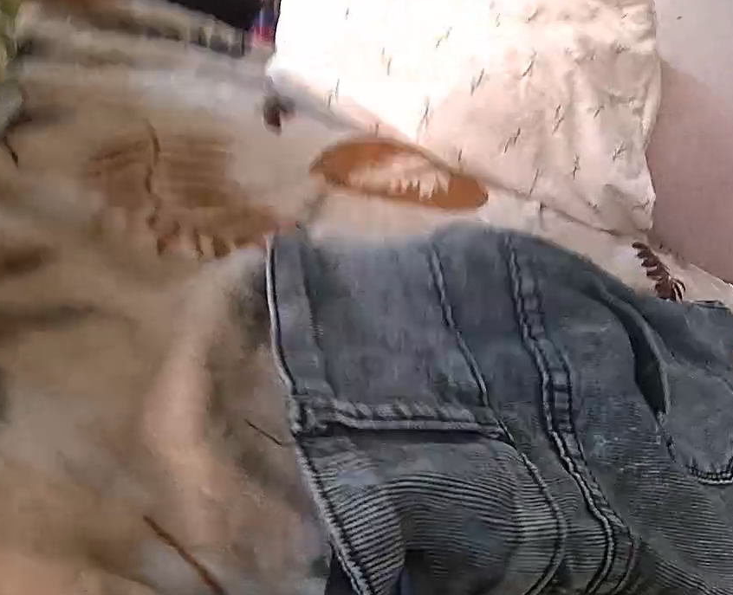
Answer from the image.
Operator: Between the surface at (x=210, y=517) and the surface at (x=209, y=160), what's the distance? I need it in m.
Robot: 0.236m
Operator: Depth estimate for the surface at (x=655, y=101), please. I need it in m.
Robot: 0.514m
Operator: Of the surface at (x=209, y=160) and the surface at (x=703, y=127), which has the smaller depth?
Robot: the surface at (x=209, y=160)
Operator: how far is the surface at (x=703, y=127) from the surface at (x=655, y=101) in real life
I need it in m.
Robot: 0.100m
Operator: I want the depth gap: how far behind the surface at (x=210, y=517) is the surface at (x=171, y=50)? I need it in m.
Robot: 0.239m
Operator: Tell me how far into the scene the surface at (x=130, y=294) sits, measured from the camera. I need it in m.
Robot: 0.216m
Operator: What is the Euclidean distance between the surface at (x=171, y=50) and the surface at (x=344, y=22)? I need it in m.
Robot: 0.142m
